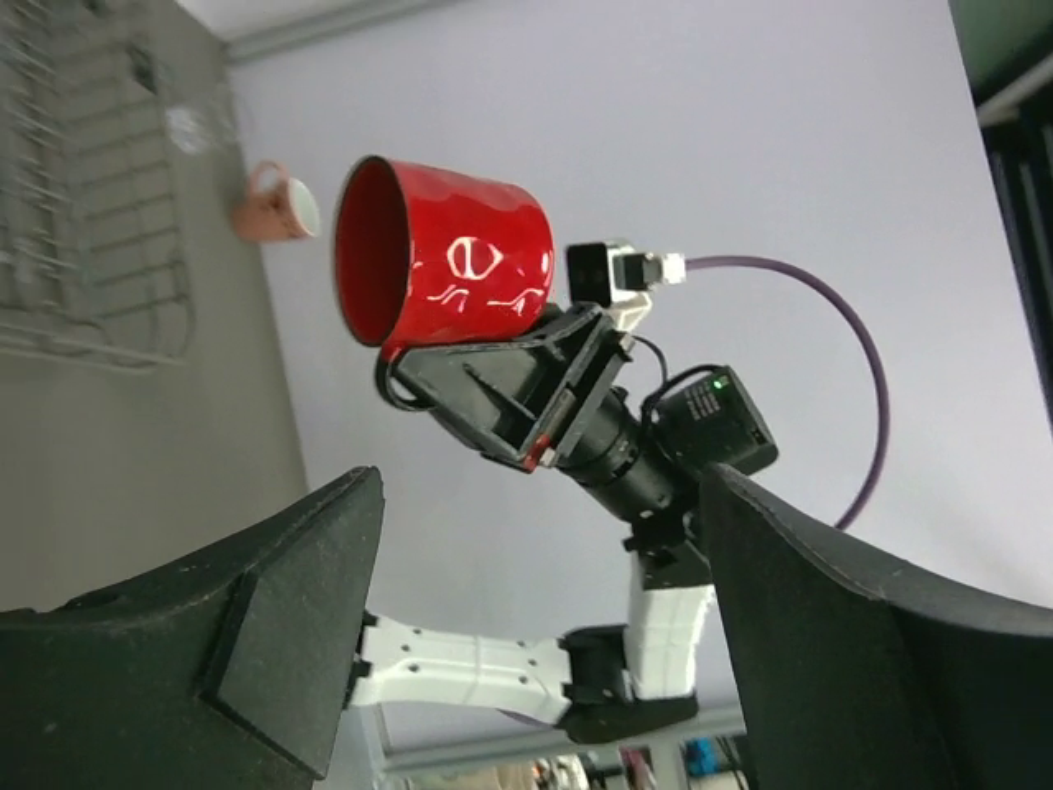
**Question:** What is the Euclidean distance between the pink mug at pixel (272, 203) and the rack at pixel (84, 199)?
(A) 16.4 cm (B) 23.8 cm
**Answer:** (B) 23.8 cm

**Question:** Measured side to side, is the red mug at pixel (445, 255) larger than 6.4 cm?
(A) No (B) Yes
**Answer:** (B) Yes

